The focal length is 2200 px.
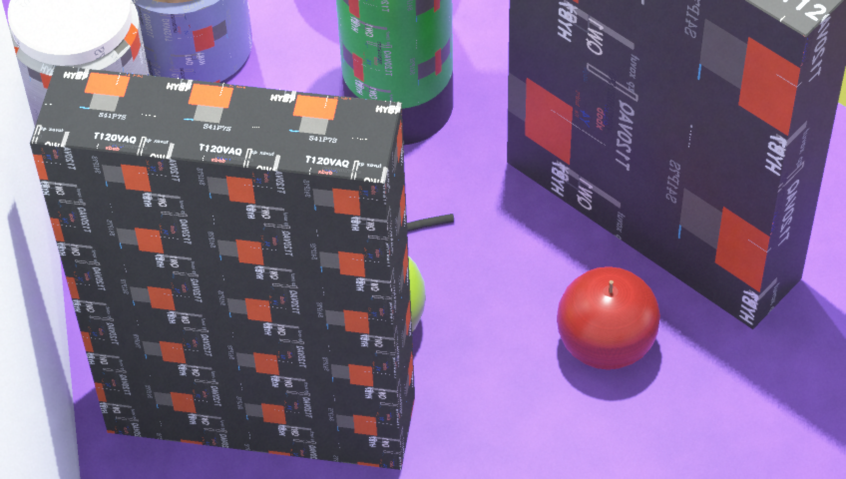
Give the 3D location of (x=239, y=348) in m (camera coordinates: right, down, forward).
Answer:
(-0.106, 0.063, 1.275)

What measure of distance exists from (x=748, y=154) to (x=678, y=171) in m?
0.073

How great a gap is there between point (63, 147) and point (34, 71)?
0.305m

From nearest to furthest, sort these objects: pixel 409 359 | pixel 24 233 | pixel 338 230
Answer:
pixel 338 230
pixel 24 233
pixel 409 359

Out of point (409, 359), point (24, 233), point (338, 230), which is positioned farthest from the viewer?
point (409, 359)

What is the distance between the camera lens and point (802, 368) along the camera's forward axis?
4.587 ft

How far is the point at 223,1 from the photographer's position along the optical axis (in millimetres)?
1483

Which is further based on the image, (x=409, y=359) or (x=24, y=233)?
(x=409, y=359)

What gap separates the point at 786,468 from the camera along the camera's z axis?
135.6cm

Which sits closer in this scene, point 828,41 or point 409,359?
point 828,41

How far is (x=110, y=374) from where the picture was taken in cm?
132.2

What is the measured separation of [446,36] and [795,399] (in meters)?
0.327

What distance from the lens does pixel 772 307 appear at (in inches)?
56.00

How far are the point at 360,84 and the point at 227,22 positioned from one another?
106 mm

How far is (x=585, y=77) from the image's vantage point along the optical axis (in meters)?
1.362

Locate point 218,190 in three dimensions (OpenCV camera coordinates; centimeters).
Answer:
(-10.7, -2.6, 115.0)

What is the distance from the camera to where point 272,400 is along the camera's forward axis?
1316 mm

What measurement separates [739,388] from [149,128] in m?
0.448

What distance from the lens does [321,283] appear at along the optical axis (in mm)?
1207

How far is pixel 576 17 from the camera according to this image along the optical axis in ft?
4.351

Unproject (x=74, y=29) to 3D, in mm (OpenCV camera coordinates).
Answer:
(-226, -136, 1425)

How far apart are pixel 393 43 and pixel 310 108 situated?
0.282 m
